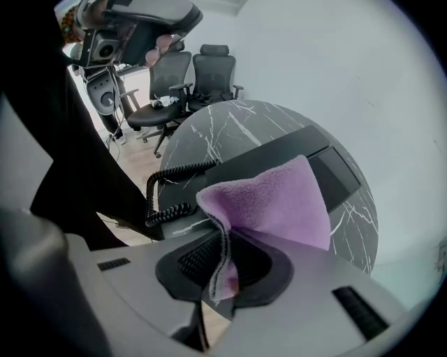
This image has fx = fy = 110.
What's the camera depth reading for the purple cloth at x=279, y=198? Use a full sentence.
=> The purple cloth at x=279, y=198 appears at a camera distance of 10.2 centimeters.
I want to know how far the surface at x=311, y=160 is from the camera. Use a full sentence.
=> From the viewpoint of this photo, the surface at x=311, y=160 is 11.3 centimeters away.
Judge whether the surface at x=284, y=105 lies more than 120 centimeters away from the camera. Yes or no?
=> no
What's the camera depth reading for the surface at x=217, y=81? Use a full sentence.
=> From where the picture was taken, the surface at x=217, y=81 is about 104.6 centimeters away.
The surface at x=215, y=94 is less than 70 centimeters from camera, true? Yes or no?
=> no
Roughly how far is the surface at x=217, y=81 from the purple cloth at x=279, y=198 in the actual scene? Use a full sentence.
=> The 3D distance between the surface at x=217, y=81 and the purple cloth at x=279, y=198 comes to 155.6 centimeters.
